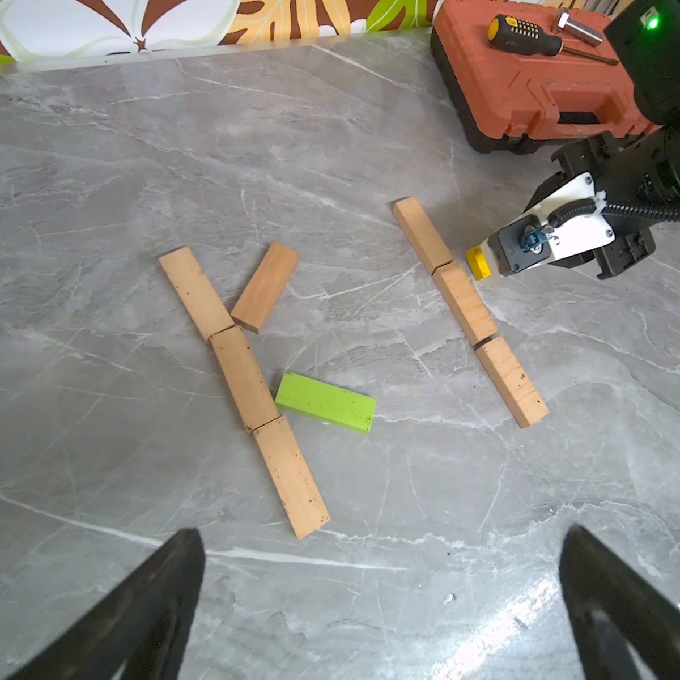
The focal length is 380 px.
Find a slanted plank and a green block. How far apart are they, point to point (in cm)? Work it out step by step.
Slanted plank: pixel (264, 287), depth ≈ 31.4 cm
Green block: pixel (326, 403), depth ≈ 29.1 cm
Difference across the image ≈ 10.1 cm
Depth difference = 31.4 - 29.1 = 2.3 cm
Total distance = √(difference across the image² + depth difference²) = √(10.1² + 2.3²) = 10.4 cm
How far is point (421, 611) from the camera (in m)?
0.266
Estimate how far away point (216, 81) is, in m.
0.402
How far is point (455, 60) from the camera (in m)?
0.448
